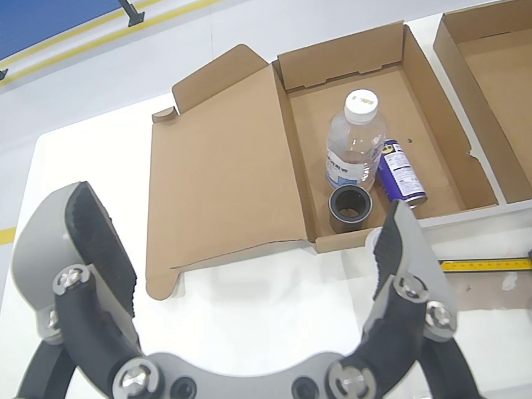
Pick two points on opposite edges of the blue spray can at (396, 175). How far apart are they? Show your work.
Real size ≈ 4.4 cm
Opposite edges: (381, 184), (412, 167)
Apparent size = √((412 − 381)² + (184 − 167)²) = 35 px
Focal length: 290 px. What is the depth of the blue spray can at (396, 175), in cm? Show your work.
Distance = focal length × real size ÷ apparent size = 290 × 4.4 ÷ 35 = 36.5 cm
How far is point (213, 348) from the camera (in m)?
0.395
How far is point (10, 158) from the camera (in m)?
2.027
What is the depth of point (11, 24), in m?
2.276
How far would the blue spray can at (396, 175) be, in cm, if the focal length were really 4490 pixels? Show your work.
Distance = focal length × real size ÷ apparent size = 4490 × 4.4 ÷ 35 = 564.5 cm
